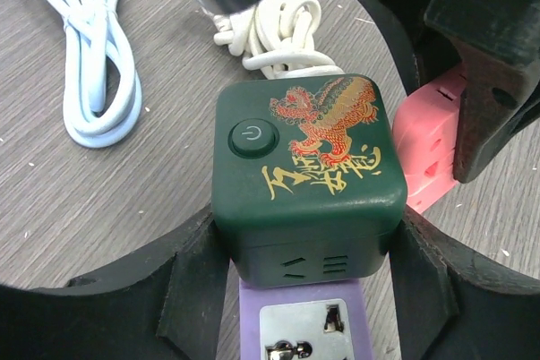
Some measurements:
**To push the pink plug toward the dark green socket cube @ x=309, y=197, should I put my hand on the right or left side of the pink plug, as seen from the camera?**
Right

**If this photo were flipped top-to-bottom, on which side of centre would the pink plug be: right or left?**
Right

